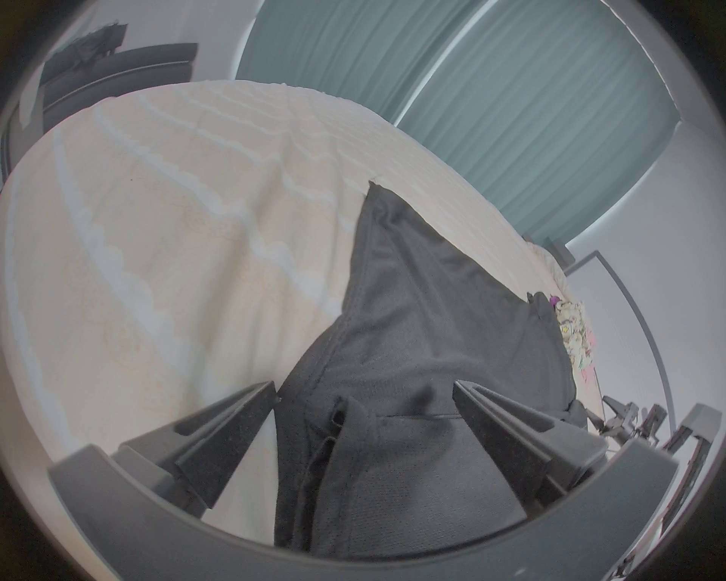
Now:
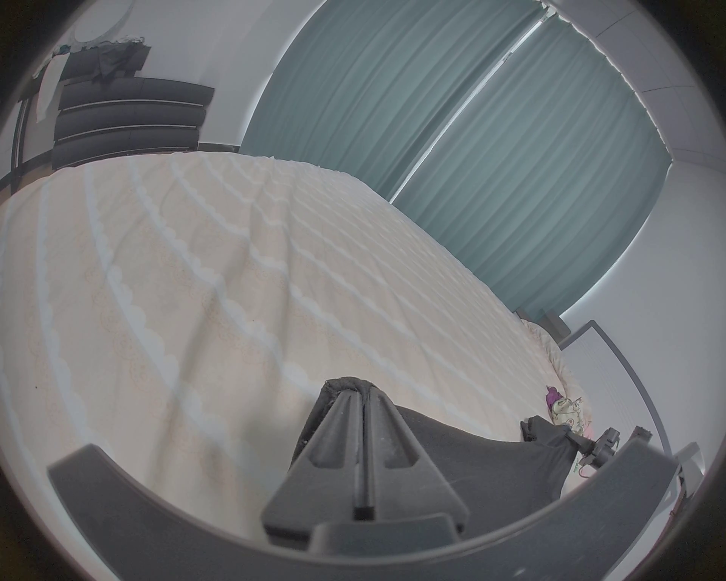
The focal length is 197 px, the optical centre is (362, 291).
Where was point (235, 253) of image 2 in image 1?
[289, 125]
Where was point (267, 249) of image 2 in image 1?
[310, 127]
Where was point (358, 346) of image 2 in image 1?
[388, 184]
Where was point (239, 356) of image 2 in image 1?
[313, 165]
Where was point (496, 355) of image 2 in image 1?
[499, 243]
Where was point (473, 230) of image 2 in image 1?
[479, 153]
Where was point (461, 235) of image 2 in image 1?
[467, 158]
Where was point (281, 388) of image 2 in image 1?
[343, 184]
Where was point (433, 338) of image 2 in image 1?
[443, 205]
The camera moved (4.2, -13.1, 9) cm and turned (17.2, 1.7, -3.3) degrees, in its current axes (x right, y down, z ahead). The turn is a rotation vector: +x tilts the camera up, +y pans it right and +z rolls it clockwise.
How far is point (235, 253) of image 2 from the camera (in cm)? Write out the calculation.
In image 1: (289, 125)
Lens distortion: too large to triangulate
Estimated depth ≈ 19.8 cm
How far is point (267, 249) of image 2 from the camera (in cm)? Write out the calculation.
In image 1: (310, 127)
Lens distortion: too large to triangulate
Estimated depth ≈ 23.3 cm
